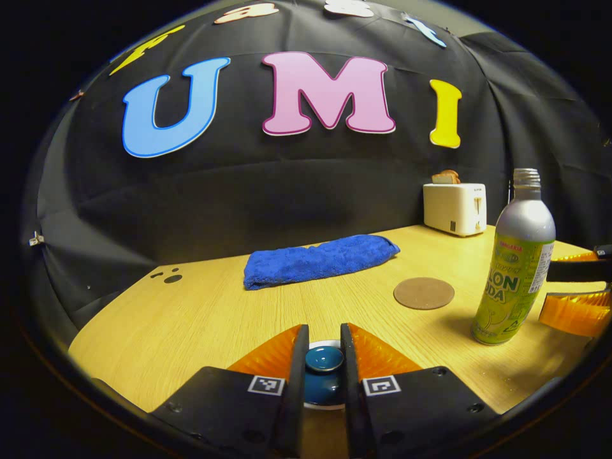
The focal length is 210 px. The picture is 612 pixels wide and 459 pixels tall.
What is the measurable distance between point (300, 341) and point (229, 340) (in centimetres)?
17.3

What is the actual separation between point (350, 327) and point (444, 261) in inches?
13.88

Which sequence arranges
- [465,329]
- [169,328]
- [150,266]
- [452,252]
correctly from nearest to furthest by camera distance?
[465,329]
[169,328]
[452,252]
[150,266]

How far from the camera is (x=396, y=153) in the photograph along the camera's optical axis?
525mm

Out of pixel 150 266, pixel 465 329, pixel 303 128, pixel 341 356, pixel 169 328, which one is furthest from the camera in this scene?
pixel 150 266

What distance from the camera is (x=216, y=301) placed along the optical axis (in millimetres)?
336

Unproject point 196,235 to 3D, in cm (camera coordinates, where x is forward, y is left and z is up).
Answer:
(51.5, 30.8, -1.7)

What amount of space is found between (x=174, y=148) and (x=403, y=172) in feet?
2.133

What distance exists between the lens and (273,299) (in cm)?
33.3

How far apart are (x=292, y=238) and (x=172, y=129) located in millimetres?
481

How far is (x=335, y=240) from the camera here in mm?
570

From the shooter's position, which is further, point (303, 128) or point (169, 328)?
point (303, 128)

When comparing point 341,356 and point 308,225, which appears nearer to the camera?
point 341,356

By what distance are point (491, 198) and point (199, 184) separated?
1.092 m

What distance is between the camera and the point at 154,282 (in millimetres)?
432

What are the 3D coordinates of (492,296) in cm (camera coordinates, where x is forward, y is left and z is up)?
(12.5, -17.9, -7.4)

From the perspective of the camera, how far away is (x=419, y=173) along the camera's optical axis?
0.563 meters

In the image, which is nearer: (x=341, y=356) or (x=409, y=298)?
(x=341, y=356)

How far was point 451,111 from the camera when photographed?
0.475m

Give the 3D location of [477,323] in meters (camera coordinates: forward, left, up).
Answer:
(0.139, -0.185, -0.117)

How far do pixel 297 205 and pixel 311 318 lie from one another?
13.79 inches

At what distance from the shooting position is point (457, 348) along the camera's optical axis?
136 millimetres

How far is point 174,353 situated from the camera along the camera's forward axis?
0.178 metres
